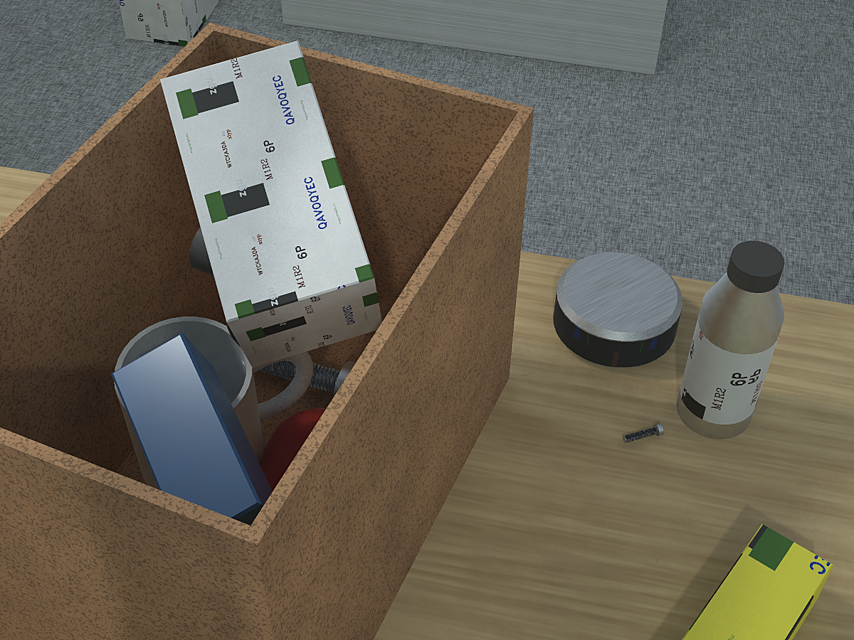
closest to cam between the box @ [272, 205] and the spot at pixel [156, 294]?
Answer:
the box @ [272, 205]
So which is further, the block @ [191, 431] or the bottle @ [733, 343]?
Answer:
the bottle
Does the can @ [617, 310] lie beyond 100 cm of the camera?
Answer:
nope
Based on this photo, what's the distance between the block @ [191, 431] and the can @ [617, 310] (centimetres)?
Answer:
approx. 34.1 cm
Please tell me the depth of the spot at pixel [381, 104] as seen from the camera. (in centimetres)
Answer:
approx. 66.7 cm
